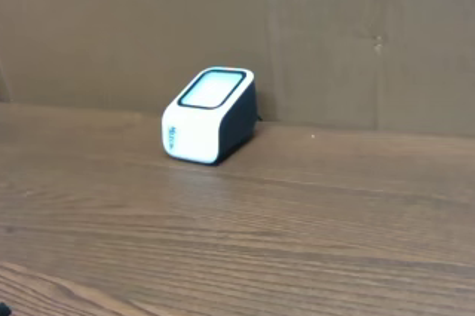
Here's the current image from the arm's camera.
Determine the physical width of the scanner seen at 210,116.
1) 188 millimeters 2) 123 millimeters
2) 123 millimeters

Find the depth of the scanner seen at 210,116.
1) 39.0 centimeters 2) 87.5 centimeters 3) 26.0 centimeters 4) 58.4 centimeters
4) 58.4 centimeters

